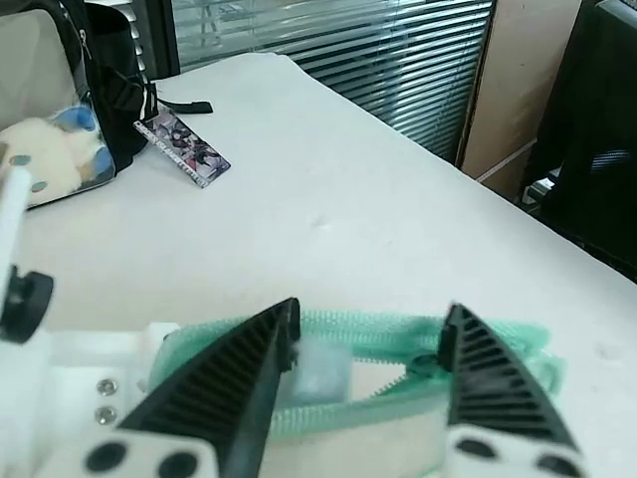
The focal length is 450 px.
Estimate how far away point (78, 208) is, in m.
0.453
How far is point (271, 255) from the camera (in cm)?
44.2
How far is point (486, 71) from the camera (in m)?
1.104
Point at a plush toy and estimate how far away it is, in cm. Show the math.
Position in the image: (63, 151)
Opposite edges: (36, 118), (67, 194)
Span in pixels = sqrt((67 - 36)^2 + (194 - 118)^2) = 82 px
Real span ≈ 7.6 cm
Depth = focal length * real span / span in pixels = 450 * 7.6 / 82 = 41.7 cm
